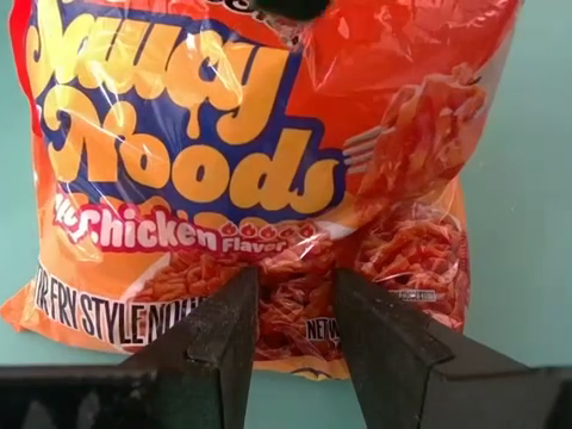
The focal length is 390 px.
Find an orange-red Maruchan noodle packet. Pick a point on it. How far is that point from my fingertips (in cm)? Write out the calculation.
Where the fingertips would meet: pixel (297, 286), depth ~ 11.0 cm
Orange-red Maruchan noodle packet: pixel (256, 138), depth ~ 8.8 cm
Forward = object depth - fingertip depth = 8.8 - 11.0 = -2.2 cm
Right of the fingertips ~ -1.1 cm
Down from the fingertips ~ -3.7 cm
Distance = sqrt(forward**2 + right**2 + down**2) = sqrt((-2.2)**2 + (-1.1)**2 + (-3.7)**2) = 4.4 cm
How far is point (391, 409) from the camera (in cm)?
7.0
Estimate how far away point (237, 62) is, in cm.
8.3
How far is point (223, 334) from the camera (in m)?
0.07
